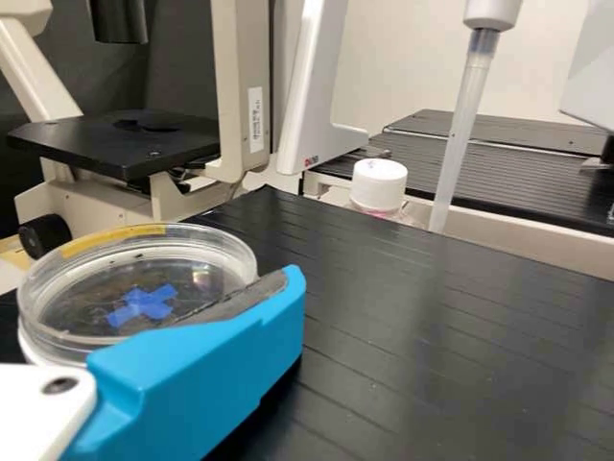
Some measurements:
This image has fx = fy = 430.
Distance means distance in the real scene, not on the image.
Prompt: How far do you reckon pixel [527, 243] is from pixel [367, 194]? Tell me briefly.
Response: Looks like 13.2 centimeters.

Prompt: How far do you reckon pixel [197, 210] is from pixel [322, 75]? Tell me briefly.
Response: Looks like 18.6 centimeters.

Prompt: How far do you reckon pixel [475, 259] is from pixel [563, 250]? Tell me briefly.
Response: Looks like 11.5 centimeters.

